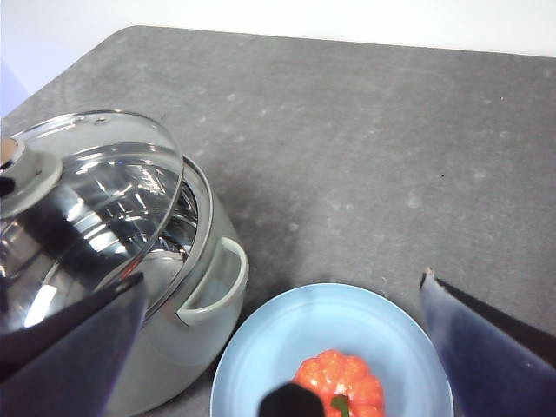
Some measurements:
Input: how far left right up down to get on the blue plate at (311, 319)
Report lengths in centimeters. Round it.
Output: 3 right and 17 down
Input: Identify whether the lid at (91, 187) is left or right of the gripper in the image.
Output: left
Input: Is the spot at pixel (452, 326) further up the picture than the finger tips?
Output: no
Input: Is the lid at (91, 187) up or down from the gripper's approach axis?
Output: down
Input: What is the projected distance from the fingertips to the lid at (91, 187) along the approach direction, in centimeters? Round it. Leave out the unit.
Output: 28
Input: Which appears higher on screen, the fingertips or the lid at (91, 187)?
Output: the lid at (91, 187)
